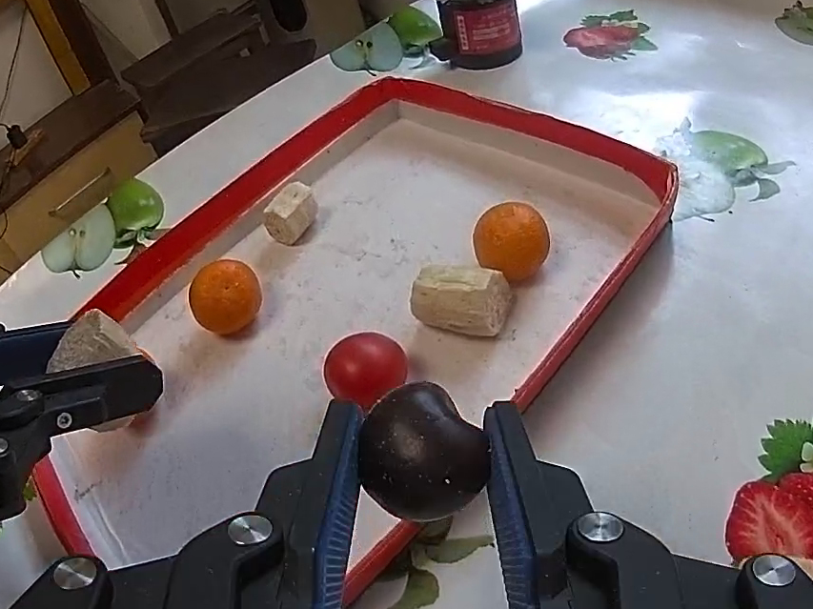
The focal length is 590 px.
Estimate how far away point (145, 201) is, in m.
0.362
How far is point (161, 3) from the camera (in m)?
1.739
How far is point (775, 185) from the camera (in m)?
0.271
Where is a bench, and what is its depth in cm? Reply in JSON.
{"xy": [738, 297], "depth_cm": 23.2}
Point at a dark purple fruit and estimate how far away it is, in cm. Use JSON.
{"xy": [425, 450], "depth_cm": 11.2}
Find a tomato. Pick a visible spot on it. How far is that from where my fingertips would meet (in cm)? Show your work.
Where the fingertips would meet: pixel (423, 428), depth ≈ 12.9 cm
Tomato: pixel (366, 366), depth ≈ 21.8 cm
Forward = object depth - fingertip depth = 21.8 - 12.9 = 8.9 cm
Right of the fingertips ≈ -2.1 cm
Down from the fingertips ≈ 0.1 cm
Total distance = √(forward² + right² + down²) = √(8.9² + (-2.1)² + 0.1²) = 9.1 cm
